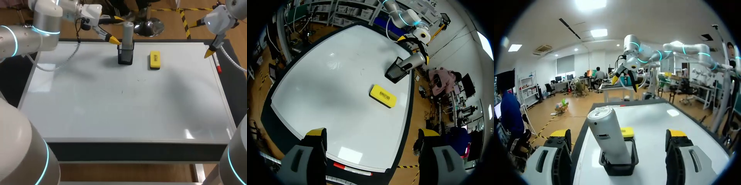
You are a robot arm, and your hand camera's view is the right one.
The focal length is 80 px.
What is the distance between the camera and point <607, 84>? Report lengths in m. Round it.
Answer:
1.58 m.
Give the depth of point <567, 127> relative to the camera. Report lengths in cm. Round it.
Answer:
140 cm.
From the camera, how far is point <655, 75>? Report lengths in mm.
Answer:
2079 mm.
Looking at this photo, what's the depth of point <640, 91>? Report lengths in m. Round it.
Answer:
3.89 m.
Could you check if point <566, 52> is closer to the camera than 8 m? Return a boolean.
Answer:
True
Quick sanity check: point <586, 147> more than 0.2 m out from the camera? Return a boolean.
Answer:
True
